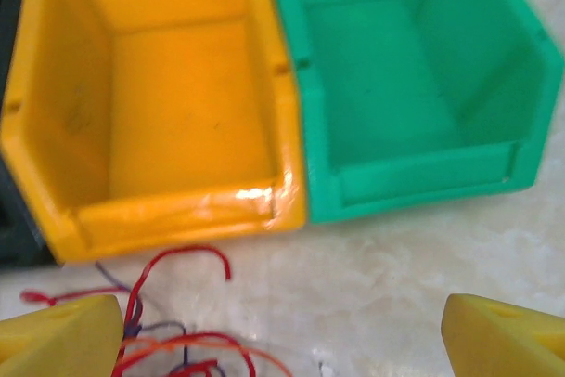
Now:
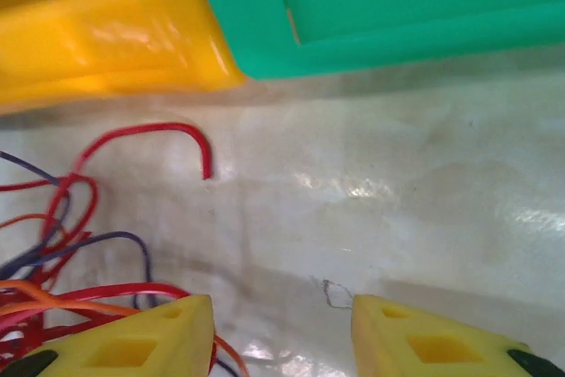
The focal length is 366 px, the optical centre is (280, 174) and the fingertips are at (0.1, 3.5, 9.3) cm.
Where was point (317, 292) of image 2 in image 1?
[314, 369]
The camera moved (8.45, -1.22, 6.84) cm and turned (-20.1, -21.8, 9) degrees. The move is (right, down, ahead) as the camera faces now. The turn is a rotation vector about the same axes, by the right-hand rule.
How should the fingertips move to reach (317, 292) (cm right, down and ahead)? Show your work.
In image 1: (314, 369)
Lens distortion: small
Without the rotation = (314, 369) rotated by (20.1, 21.8, -9) degrees = (477, 219)
Shift in x = 477 - 317 = 160 px
Pixels from centre = 477 - 280 = 197 px
Depth = (focal length · move right - pixels from centre · move ahead) / shift = (366 · 8.45 - 197 · 6.84) / 160 = (3092.7 - 1347.48) / 160 = 1745.22 / 160 = 10.9 cm
Right of the camera = (x - centre x) · depth / focal length = (317 - 280) · 10.9 / 366 = 1.1 cm
Down from the camera = (y - centre y) · depth / focal length = (292 - 174) · 10.9 / 366 = 3.5 cm
Offset = (right, down, depth) - fingertips = (1.1, 3.5, 10.9) - (0.1, 3.5, 9.3) = (1.0, 0.0, 1.6) cm
Is that point where the fingertips would close? maybe
